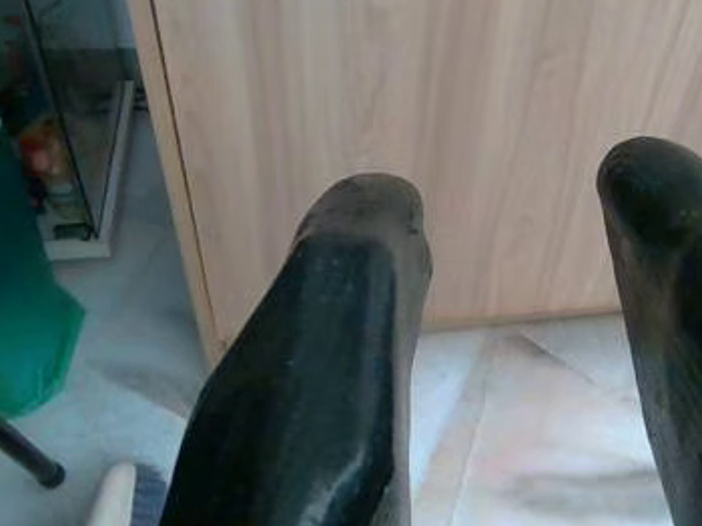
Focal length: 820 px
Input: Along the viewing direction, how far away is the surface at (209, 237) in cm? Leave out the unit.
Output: 73.0
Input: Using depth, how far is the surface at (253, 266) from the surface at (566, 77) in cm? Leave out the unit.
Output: 33.0
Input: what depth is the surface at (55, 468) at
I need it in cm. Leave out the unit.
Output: 81.4
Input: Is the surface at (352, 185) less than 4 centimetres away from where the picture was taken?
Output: nope
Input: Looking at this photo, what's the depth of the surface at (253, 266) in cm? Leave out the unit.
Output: 76.3
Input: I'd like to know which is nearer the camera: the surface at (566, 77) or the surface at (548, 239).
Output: surface at (566, 77)
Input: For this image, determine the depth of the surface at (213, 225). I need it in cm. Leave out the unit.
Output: 71.7
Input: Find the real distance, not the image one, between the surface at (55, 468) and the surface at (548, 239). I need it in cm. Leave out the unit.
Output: 52.3
